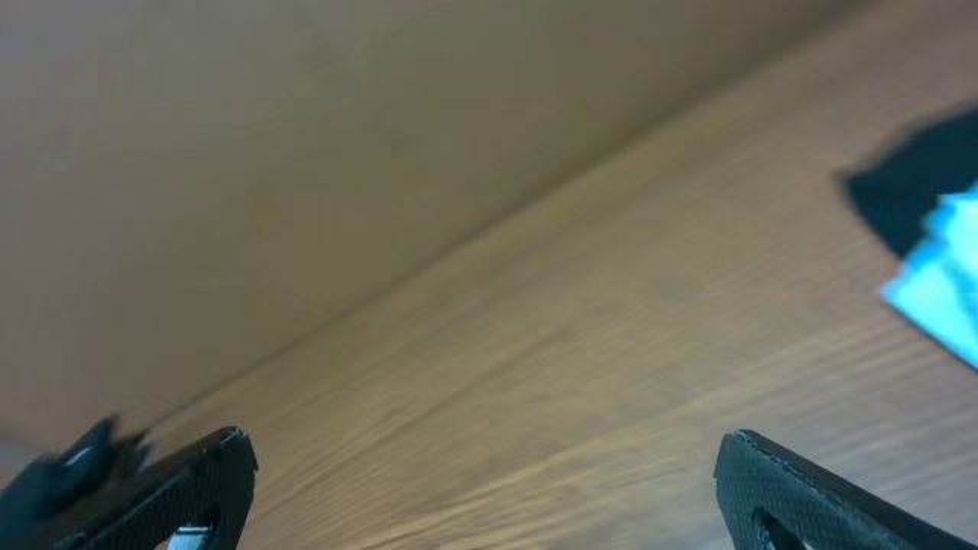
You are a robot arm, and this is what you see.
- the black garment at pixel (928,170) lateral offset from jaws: Right: 0.283 meters
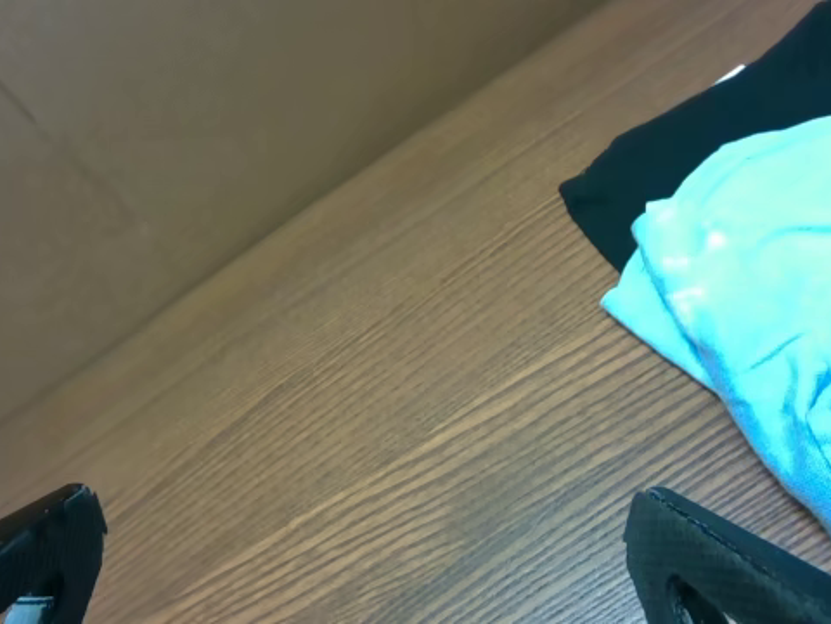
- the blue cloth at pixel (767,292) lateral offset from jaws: Right: 0.170 meters
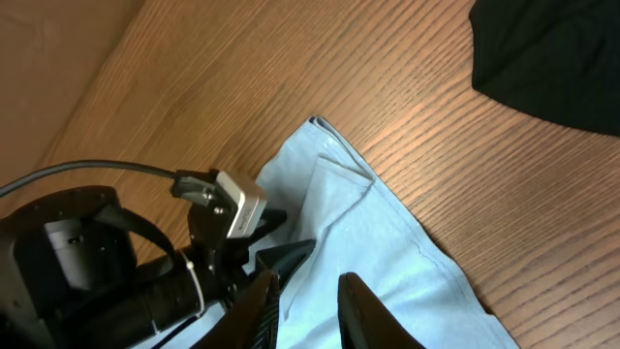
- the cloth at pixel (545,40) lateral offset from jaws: Right: 0.192 meters
